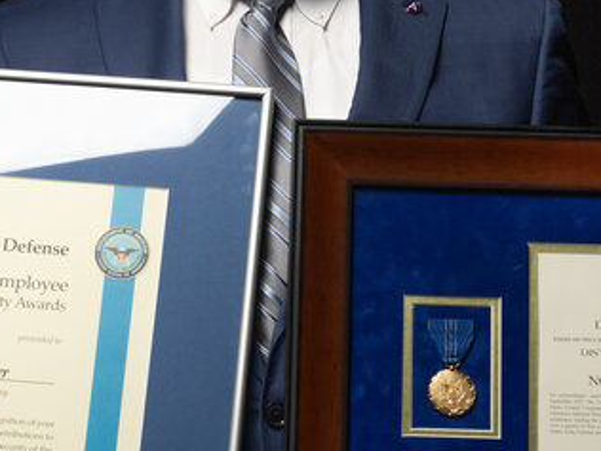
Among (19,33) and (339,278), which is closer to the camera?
(339,278)

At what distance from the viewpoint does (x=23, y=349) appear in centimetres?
118

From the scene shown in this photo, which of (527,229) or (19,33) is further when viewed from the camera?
(19,33)

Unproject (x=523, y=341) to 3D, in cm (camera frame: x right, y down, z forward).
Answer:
(21, 11, 118)

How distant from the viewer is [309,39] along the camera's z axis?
1519 millimetres

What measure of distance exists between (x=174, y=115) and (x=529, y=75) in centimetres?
52

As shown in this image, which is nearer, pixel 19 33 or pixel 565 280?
pixel 565 280

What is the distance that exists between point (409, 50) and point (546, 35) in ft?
0.61

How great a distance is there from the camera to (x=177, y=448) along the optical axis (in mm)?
1174

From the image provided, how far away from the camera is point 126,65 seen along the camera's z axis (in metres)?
1.46

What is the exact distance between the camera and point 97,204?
1.20 metres

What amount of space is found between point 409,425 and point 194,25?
1.96ft

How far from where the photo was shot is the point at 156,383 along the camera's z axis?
3.87 feet

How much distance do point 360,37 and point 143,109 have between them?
388 mm

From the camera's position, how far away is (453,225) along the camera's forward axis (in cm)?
119

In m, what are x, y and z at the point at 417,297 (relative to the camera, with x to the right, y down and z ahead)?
(0.11, 0.07, 1.19)

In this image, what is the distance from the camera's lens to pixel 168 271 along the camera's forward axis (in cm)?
119

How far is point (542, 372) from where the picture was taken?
1.18 meters

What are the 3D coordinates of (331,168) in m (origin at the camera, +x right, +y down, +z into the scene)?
(0.03, -0.05, 1.19)

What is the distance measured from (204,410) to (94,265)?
0.56 ft

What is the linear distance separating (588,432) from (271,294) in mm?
351
